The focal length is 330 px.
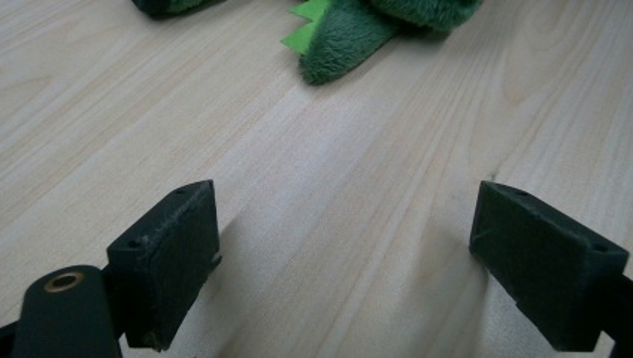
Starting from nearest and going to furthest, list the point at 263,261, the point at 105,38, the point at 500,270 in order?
1. the point at 500,270
2. the point at 263,261
3. the point at 105,38

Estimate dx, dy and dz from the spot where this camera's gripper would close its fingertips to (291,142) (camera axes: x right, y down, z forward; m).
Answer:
(-0.019, -0.021, 0.008)

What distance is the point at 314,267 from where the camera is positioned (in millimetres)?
100

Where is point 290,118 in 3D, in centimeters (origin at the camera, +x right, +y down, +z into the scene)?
(-1.0, -2.4, 12.7)

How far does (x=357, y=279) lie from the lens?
3.87 inches

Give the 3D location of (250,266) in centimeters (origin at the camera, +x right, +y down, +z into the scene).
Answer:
(-2.1, 2.7, 10.0)

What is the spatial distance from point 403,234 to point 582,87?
0.346 ft

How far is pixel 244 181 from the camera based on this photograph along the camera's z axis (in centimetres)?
11.4

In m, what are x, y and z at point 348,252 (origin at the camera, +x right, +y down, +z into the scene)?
(0.010, 0.023, 0.102)

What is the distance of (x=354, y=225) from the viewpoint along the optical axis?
106mm

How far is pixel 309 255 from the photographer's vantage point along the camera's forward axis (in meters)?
0.102

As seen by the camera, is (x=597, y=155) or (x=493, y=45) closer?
(x=597, y=155)

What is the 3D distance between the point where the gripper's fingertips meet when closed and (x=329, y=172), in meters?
0.011

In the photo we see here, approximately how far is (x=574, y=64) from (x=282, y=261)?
0.494 ft

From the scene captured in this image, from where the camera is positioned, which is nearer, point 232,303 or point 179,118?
point 232,303

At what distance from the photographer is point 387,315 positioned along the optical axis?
0.306ft

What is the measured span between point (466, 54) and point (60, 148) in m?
0.171

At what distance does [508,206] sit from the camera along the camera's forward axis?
7.4 cm

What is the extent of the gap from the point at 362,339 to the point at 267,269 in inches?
1.33

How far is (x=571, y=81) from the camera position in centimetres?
13.7

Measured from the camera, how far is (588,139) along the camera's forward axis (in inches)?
4.82

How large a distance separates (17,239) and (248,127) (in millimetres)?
83

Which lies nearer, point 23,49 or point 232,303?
point 232,303

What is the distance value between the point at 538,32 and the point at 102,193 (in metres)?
0.198

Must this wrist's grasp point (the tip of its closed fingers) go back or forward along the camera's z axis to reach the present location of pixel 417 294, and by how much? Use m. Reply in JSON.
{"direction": "back", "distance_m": 0.018}

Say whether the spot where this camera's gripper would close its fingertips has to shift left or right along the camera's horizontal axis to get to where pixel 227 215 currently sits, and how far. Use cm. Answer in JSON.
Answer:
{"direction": "left", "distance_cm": 3.9}

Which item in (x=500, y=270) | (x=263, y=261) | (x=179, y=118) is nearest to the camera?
(x=500, y=270)
